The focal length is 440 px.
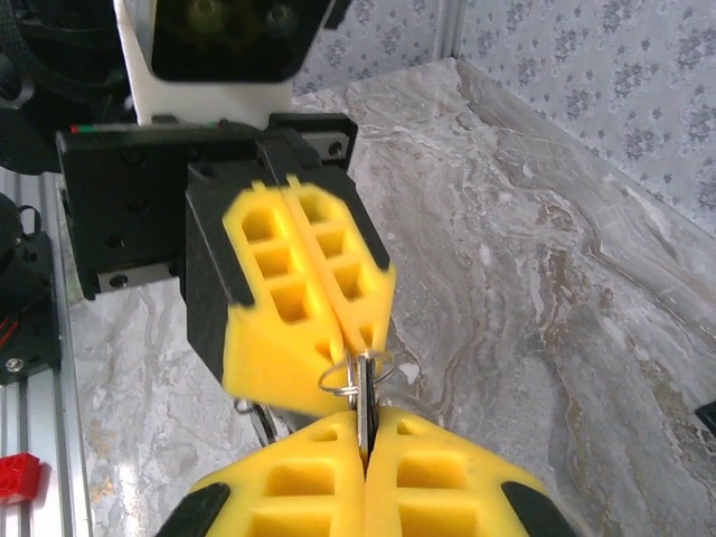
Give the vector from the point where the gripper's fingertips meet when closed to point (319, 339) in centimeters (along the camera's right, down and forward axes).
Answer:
(-1.1, -1.8, 1.4)

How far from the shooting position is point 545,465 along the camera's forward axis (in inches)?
14.48

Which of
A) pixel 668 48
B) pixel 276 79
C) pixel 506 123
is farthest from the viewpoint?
pixel 506 123

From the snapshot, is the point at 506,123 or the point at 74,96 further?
the point at 506,123

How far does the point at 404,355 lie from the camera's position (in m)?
0.434

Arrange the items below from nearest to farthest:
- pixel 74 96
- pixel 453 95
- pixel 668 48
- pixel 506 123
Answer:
pixel 74 96, pixel 668 48, pixel 506 123, pixel 453 95

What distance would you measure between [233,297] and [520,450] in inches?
13.96

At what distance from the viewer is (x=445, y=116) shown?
705 mm

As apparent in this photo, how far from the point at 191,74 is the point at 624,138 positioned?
676 mm

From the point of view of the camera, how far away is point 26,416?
0.396 m

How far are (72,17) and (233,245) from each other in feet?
0.385

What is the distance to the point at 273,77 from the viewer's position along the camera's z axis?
12.3 cm

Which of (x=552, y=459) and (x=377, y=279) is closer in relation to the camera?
(x=377, y=279)

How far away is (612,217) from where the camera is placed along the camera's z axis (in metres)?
0.558

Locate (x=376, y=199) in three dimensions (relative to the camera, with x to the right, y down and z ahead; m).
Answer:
(0.022, -0.092, 0.579)

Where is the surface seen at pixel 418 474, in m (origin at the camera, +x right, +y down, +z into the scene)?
(0.010, 0.034, 0.073)

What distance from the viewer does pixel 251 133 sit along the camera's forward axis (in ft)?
0.457

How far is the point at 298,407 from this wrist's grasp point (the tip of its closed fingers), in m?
0.026

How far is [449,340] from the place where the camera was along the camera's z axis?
0.445m

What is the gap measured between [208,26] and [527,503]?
11.2 centimetres

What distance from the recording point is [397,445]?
7.5 cm

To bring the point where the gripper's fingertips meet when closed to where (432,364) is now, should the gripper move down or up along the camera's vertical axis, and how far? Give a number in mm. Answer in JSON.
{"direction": "down", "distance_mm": 58}

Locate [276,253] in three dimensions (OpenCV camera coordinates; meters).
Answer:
(-0.022, -0.004, 0.116)

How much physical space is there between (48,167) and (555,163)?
613 mm

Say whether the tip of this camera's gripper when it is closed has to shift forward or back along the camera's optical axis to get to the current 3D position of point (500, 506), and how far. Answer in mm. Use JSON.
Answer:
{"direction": "back", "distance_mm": 36}

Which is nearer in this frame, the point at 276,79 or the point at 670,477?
the point at 276,79

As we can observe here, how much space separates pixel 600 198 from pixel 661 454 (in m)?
0.335
